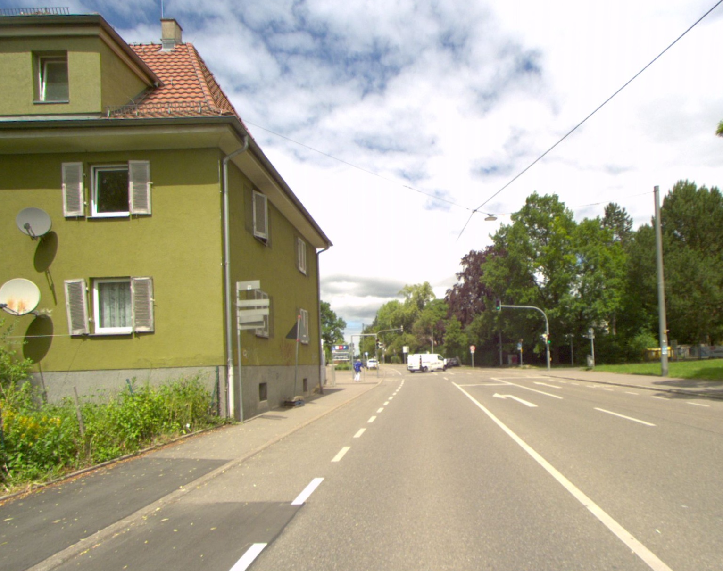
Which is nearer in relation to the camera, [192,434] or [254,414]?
[192,434]

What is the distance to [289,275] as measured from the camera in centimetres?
1586

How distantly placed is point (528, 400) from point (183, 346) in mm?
10683

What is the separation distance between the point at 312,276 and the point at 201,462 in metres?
12.3

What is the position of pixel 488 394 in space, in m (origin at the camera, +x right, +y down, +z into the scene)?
(5.26, 4.41, 16.50)

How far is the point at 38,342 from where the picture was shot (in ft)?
35.7

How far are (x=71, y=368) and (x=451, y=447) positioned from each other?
29.7 feet

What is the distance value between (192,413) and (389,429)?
4290mm

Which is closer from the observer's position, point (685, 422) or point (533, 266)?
point (685, 422)

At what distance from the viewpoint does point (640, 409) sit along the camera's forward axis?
10.7 meters

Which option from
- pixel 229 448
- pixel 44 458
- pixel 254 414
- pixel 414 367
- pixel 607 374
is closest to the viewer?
pixel 44 458

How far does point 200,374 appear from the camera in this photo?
34.1ft

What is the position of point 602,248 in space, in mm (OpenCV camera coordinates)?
(26555, -4179, 44906)

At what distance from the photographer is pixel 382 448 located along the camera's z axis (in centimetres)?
764

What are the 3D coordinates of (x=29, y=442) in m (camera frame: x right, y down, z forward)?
(-4.34, 2.13, 6.17)

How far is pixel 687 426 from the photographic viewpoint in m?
7.77

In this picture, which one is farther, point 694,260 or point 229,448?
point 694,260

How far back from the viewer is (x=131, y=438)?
764 centimetres

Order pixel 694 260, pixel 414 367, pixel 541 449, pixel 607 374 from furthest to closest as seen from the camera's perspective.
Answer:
1. pixel 414 367
2. pixel 694 260
3. pixel 607 374
4. pixel 541 449

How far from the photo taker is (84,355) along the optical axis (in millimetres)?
10892

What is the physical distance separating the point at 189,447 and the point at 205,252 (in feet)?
14.8

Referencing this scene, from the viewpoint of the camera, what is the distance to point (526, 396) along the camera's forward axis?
15450 millimetres

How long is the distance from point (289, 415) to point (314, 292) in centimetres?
704
